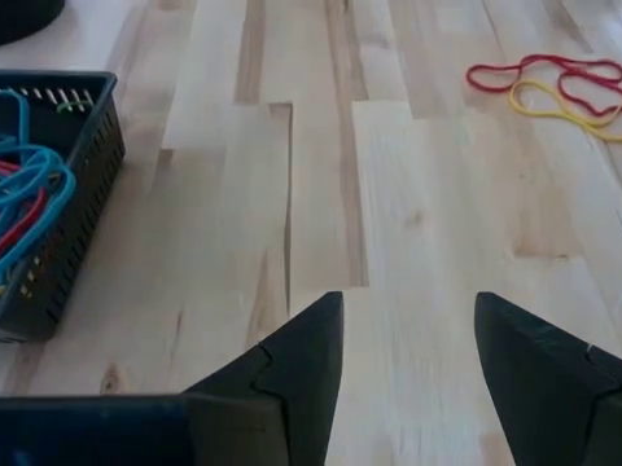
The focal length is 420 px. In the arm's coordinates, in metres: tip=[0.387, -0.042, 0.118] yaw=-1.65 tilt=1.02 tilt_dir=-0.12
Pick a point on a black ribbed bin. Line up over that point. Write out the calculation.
Black ribbed bin: at (22, 319)
Spot straight below the gripper: (381, 422)
Gap right in the picture ≈ -0.154 m
Gap up in the picture ≈ 0.028 m
Picture right, in the arm's axes = (cos(yaw), sin(yaw)) = (cos(-1.65), sin(-1.65)) = (-0.079, -0.997)
Picture up, in the arm's axes = (-sin(yaw), cos(yaw)) = (0.997, -0.079)
Move = gap right × picture right + gap up × picture up = -0.154 × (-0.079, -0.997) + 0.028 × (0.997, -0.079) = (0.040, 0.151) m
Goal = tip + move = (0.387, -0.042) + (0.040, 0.151) = (0.427, 0.109) m
Distance to move = √(0.040² + 0.151²) = 0.156 m
Lined up before moving (within 0.02 m)? 0.156 ≥ 0.02, so no
